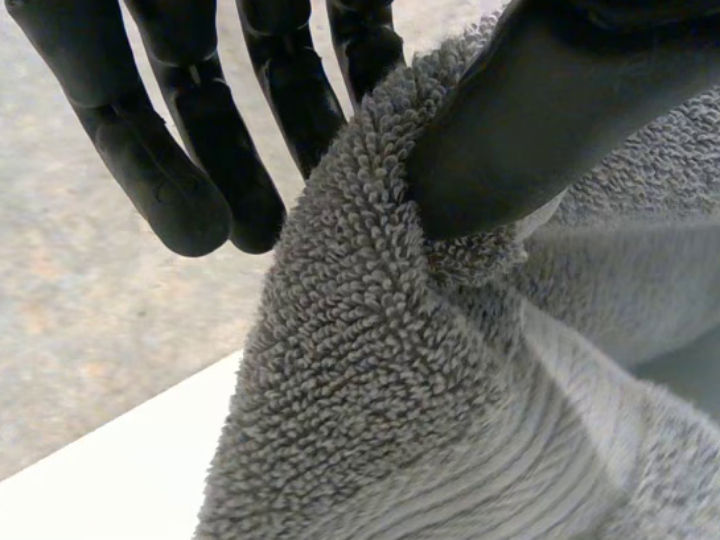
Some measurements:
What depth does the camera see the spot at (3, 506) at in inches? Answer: I'd say 20.2 in.
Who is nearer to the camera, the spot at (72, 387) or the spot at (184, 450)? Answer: The spot at (184, 450) is closer.
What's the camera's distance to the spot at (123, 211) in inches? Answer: Around 23.0 in.
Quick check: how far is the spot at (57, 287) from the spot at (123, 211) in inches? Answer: Roughly 4.4 in in a straight line.
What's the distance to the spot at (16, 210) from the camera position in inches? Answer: About 21.3 in.
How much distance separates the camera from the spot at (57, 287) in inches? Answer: It's about 22.3 in away.
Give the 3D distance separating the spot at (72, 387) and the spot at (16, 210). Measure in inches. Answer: Around 8.2 in, point to point.
